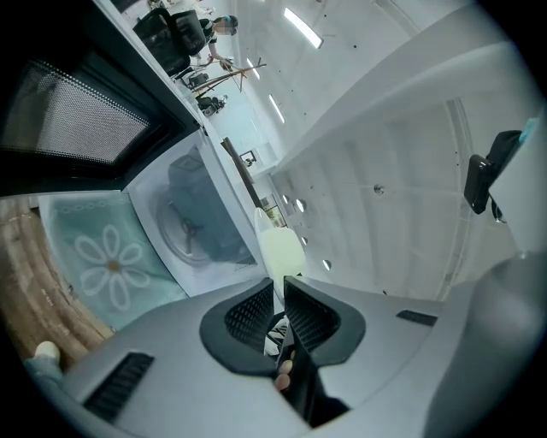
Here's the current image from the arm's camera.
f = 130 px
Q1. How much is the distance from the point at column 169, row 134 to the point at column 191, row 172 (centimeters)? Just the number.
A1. 25.6

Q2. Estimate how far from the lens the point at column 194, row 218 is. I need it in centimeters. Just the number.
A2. 40.1

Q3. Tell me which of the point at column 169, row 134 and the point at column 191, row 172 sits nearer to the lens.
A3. point at column 169, row 134

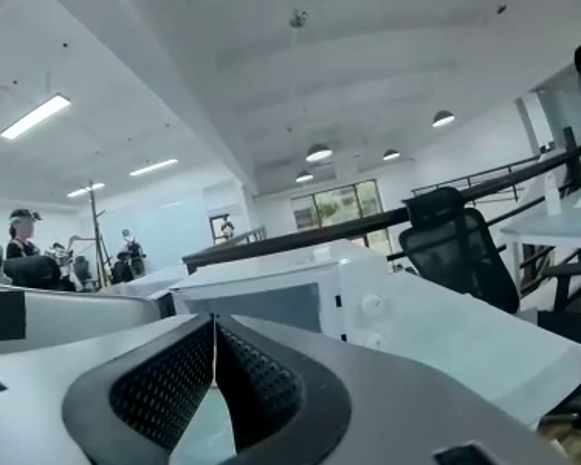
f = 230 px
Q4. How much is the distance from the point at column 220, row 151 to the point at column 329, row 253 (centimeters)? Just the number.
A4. 273.5

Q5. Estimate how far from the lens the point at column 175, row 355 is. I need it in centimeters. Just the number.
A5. 7.7

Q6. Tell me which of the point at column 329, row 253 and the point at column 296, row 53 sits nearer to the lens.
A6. point at column 329, row 253

